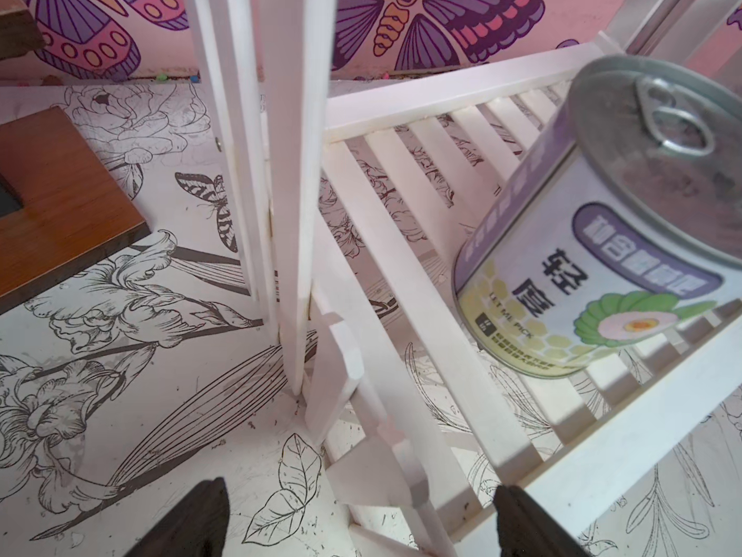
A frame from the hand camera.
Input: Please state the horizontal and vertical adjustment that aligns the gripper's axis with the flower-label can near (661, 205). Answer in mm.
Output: Right 71 millimeters, up 69 millimeters
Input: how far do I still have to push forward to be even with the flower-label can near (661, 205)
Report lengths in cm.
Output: 2.3 centimeters
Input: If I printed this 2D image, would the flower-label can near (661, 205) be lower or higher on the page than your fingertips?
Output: Higher
